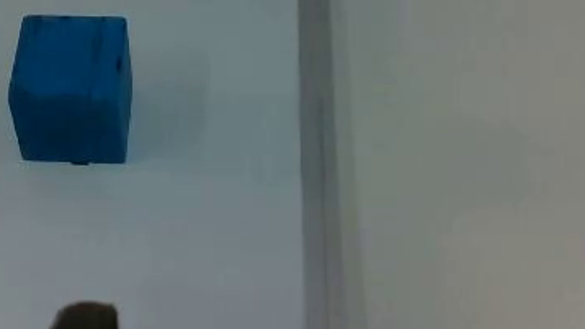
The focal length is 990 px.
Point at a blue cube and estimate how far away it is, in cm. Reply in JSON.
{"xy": [72, 69], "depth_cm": 43.7}
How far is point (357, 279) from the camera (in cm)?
43.0
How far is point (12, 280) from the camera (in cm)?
43.2
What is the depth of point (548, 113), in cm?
48.2
